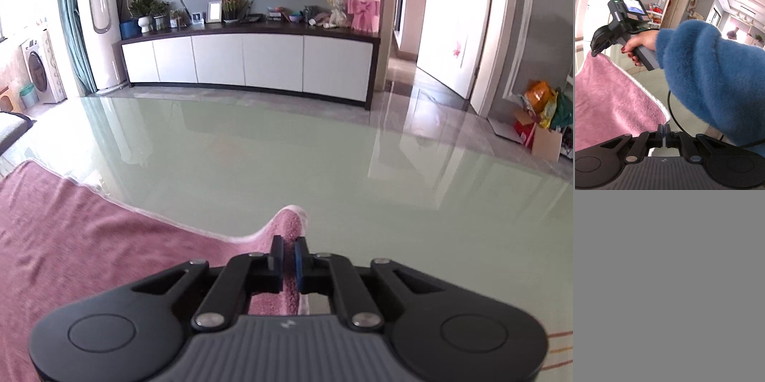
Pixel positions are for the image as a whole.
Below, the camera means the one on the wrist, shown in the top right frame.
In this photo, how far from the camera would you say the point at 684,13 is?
2742mm

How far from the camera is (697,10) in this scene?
2.892 metres

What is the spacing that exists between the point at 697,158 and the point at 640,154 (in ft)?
0.118

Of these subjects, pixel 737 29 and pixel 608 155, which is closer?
pixel 608 155

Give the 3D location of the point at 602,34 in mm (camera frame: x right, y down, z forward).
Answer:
(-129, -121, 162)

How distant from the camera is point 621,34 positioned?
184 mm

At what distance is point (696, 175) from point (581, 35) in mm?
3094

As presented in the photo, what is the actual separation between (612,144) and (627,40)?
20.0cm

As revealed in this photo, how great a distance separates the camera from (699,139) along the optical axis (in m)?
0.084

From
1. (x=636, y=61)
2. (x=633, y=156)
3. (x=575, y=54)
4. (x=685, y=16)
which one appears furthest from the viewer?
(x=685, y=16)

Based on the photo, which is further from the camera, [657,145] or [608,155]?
[657,145]

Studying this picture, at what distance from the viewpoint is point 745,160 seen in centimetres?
4.9

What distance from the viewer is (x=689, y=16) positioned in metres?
3.000

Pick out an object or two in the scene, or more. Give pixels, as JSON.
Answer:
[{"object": "fluffy blue sleeve", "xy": [721, 81]}, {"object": "black cable", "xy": [670, 110]}, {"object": "pink towel", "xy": [594, 105]}]

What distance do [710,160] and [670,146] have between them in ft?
0.161

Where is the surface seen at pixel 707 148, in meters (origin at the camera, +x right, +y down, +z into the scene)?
(0.027, 0.037, 0.068)

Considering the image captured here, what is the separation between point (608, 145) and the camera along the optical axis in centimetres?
6.8

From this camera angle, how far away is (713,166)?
1.94 inches
